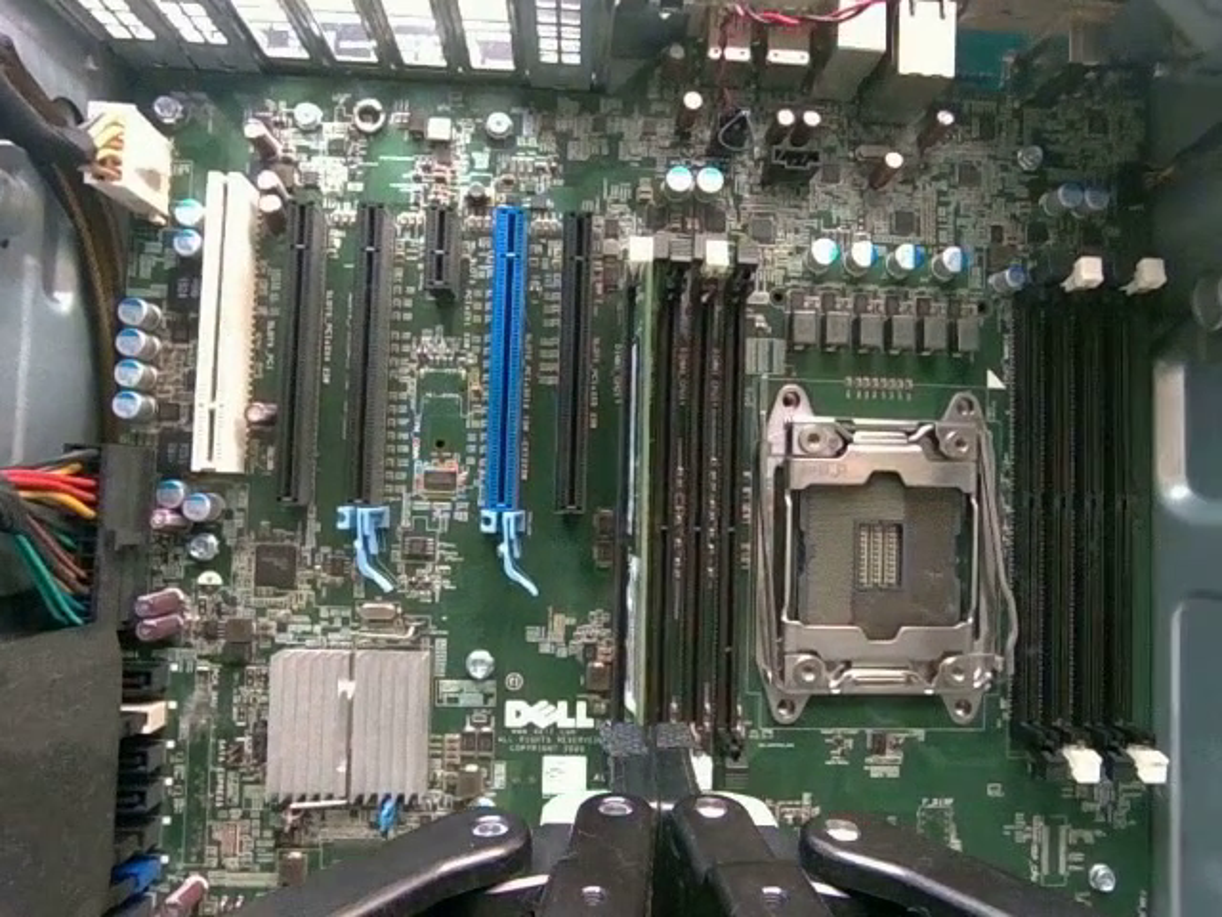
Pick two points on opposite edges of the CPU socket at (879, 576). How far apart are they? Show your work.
Physical size ≈ 8.3 cm
Edges: (879, 421), (879, 694)
Apparent size = 694 − 421 = 273 px
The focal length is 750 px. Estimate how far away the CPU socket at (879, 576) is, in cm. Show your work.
Depth = focal length × physical size / apparent size = 750 × 8.3 / 273 = 22.8 cm
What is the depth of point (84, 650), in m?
0.18
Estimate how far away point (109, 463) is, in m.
0.20
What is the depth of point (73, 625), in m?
0.20
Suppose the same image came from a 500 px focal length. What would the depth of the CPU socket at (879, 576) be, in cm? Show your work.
Depth = focal length × physical size / apparent size = 500 × 8.3 / 273 = 15.2 cm
